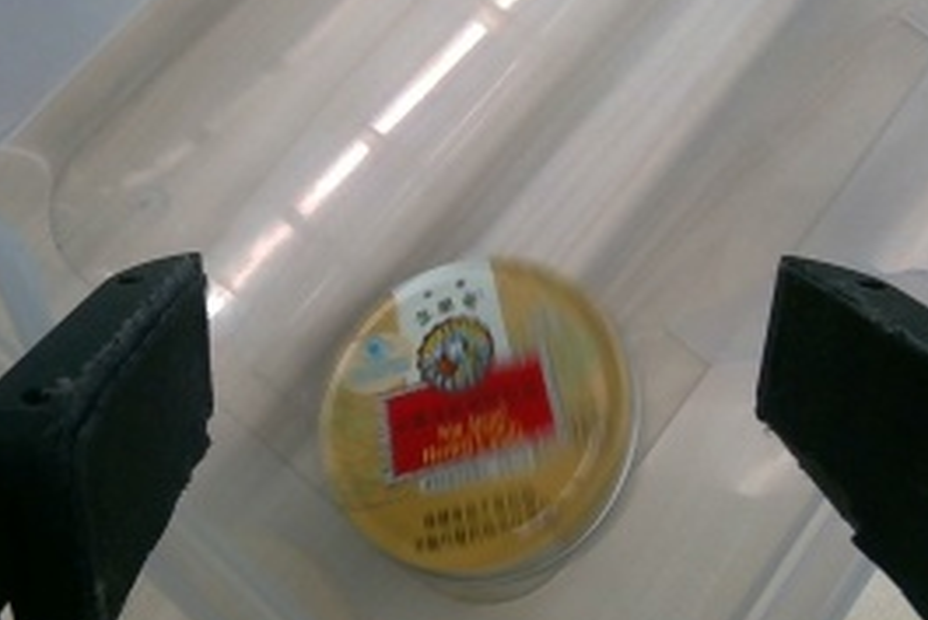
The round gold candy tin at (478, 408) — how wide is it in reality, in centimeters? 7.7 cm or so.
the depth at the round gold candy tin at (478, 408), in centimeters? I'd estimate 17.9 cm.
